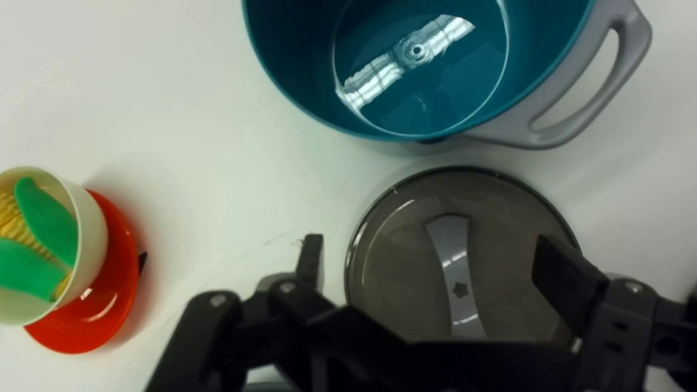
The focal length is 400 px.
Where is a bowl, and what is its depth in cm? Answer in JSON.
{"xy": [91, 239], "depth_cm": 20.0}
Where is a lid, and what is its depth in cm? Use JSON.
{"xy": [504, 262], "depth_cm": 18.8}
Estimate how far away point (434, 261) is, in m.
0.194
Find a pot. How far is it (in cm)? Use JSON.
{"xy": [293, 65], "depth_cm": 16.9}
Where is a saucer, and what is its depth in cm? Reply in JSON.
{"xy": [112, 305], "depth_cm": 22.3}
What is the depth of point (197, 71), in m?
0.231
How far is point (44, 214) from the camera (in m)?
0.199
